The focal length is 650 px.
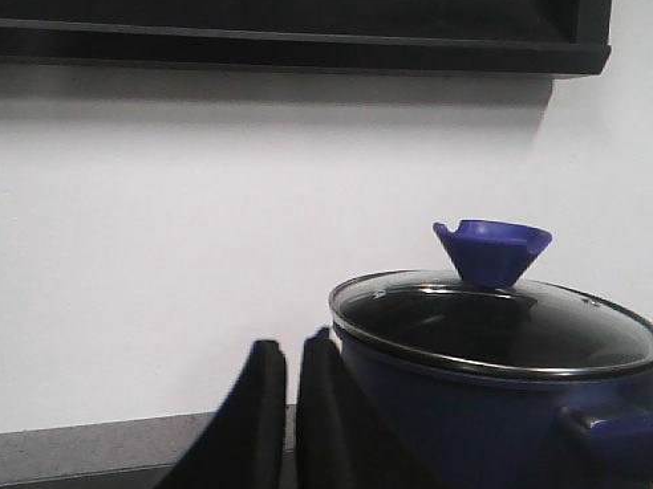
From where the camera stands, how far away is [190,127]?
0.550 m

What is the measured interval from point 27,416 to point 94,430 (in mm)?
57

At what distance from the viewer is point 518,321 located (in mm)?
321

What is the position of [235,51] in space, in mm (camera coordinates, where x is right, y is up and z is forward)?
(-69, 147, 487)

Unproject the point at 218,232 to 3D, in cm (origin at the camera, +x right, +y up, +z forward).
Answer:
(-9.5, 1.0, 57.1)

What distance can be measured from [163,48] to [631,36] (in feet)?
1.517

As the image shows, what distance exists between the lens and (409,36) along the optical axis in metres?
0.542

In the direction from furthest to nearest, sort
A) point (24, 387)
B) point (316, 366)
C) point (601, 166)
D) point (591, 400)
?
point (601, 166) > point (24, 387) > point (591, 400) > point (316, 366)

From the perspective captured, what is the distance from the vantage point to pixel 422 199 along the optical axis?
62.2 cm

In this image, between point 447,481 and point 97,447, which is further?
point 97,447

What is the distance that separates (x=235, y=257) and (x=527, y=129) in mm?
309

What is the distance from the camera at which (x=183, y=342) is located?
580 mm

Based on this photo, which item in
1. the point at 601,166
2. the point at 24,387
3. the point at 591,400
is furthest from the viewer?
the point at 601,166

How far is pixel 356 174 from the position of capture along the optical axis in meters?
0.599

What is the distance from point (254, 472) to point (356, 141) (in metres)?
0.536

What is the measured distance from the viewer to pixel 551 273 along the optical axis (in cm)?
67.4

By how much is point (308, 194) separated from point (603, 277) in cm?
32.4

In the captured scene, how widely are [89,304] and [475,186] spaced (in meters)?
0.370

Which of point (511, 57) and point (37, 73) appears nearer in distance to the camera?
point (37, 73)

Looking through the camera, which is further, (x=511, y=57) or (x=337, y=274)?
(x=337, y=274)

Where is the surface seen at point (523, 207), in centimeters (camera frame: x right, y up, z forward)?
(19.3, 3.7, 65.4)

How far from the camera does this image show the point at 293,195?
0.585m

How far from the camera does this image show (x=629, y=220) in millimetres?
689
